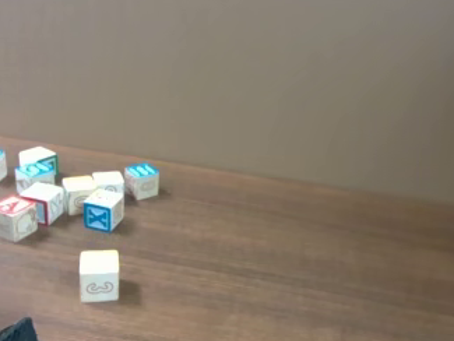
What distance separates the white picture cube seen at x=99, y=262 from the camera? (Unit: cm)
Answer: 36.7
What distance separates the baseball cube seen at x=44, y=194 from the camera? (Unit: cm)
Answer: 45.1
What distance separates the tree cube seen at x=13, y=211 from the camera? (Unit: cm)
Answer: 42.0
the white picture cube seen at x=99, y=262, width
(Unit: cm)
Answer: 2.9
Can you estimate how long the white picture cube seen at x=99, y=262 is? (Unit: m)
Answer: 0.040
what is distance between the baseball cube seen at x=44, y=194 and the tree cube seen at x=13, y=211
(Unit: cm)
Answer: 3.7
